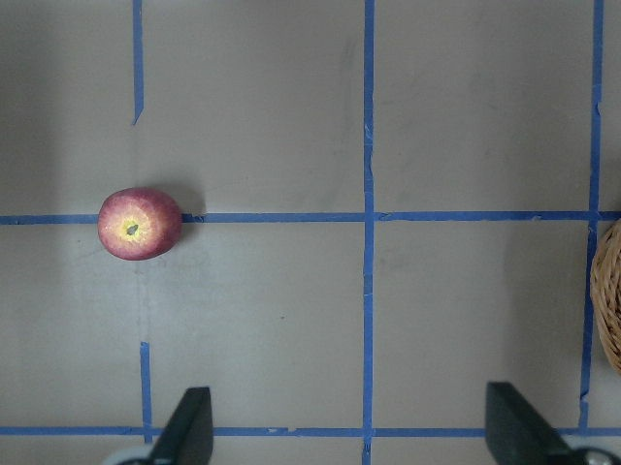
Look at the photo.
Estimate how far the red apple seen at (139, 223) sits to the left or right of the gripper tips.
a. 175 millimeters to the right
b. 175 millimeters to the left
b.

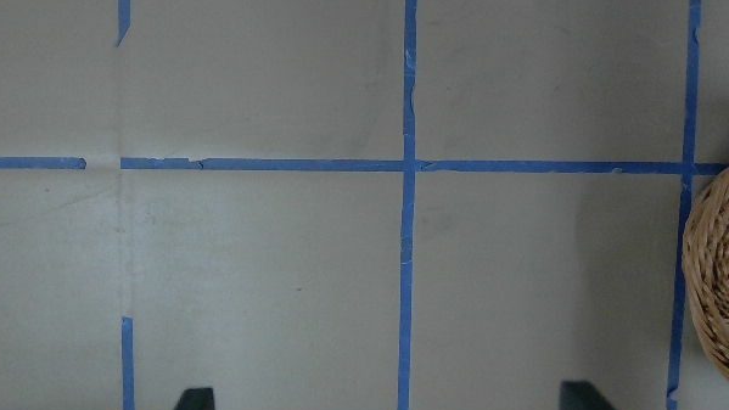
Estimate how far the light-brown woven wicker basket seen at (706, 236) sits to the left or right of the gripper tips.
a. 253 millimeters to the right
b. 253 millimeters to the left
a.

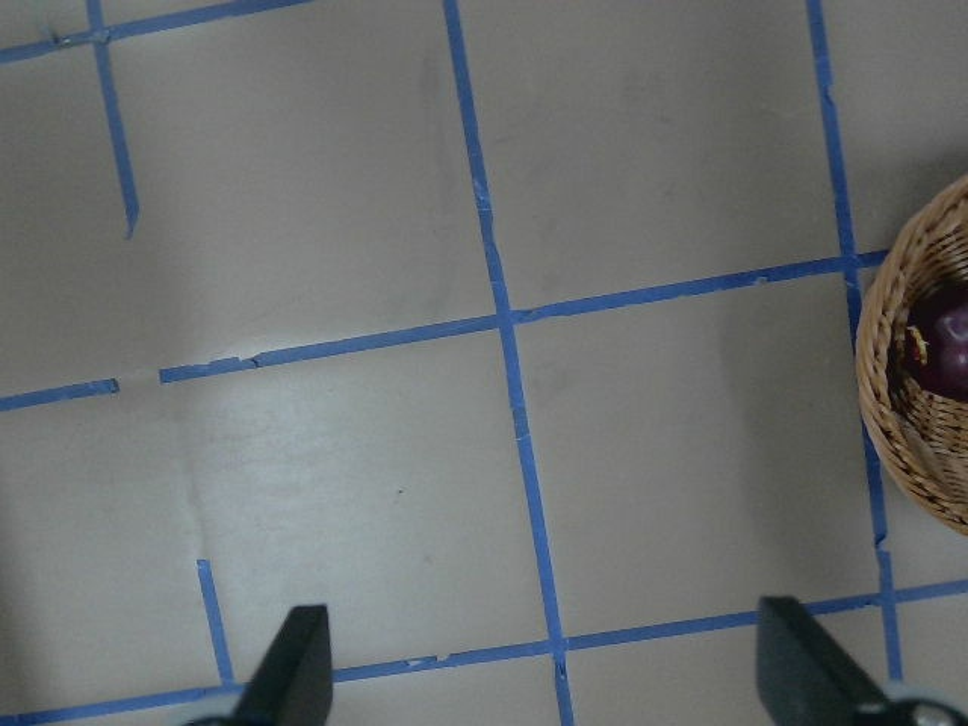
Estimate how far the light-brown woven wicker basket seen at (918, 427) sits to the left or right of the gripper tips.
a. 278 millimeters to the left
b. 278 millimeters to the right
b.

